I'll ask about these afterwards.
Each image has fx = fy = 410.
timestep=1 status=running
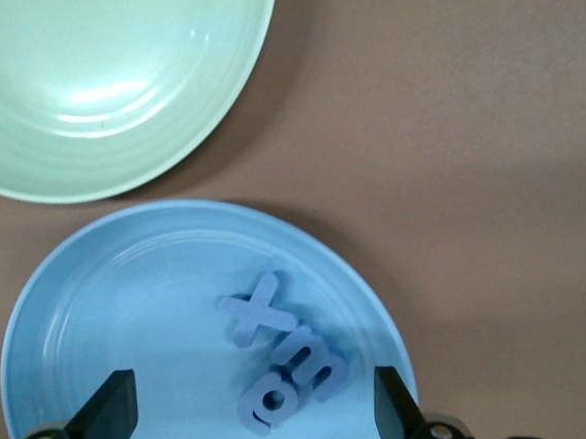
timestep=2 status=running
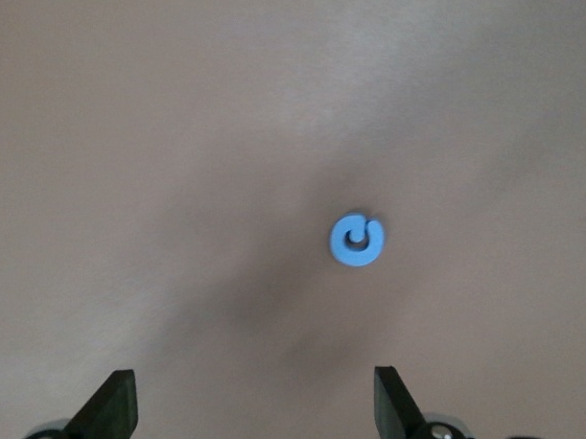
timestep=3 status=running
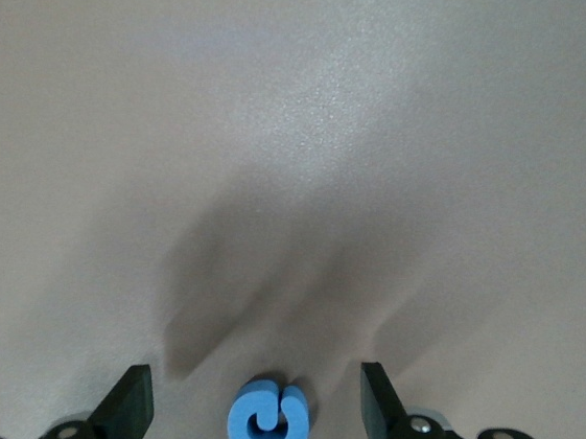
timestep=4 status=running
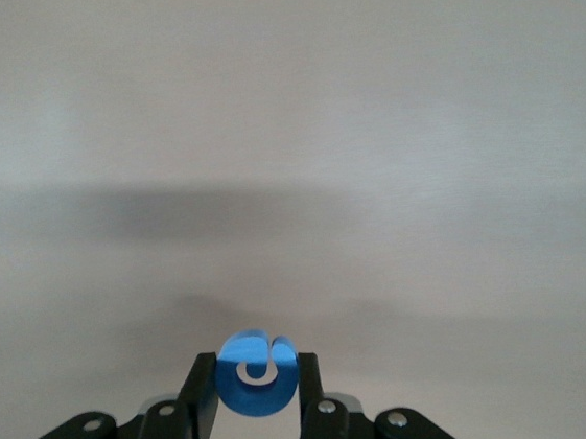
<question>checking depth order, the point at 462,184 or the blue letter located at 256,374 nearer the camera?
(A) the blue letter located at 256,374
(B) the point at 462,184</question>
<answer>A</answer>
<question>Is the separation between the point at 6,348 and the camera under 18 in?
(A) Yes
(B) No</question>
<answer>A</answer>
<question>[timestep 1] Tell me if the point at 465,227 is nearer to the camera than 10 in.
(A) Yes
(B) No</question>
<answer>A</answer>
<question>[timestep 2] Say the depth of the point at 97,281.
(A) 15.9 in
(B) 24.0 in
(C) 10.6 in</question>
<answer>C</answer>
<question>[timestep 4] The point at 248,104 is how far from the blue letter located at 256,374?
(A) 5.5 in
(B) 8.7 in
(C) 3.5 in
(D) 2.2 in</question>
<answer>A</answer>
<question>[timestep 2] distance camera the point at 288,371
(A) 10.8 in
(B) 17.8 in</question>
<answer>A</answer>
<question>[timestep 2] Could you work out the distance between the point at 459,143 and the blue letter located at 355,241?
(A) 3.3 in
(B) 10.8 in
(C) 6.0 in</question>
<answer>A</answer>
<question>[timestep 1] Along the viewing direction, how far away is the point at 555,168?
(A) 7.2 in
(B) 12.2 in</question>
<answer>A</answer>
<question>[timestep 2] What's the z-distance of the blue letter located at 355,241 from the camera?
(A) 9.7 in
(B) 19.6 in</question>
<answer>A</answer>
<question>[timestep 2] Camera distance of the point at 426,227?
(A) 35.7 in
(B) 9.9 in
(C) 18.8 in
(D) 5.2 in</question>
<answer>B</answer>
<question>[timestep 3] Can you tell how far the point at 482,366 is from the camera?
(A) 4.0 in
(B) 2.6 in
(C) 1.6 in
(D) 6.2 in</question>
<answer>D</answer>
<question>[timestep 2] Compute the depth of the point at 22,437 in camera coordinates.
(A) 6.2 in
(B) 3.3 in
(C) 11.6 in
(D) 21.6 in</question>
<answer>C</answer>
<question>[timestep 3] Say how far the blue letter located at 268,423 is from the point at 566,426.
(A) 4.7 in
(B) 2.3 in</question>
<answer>A</answer>
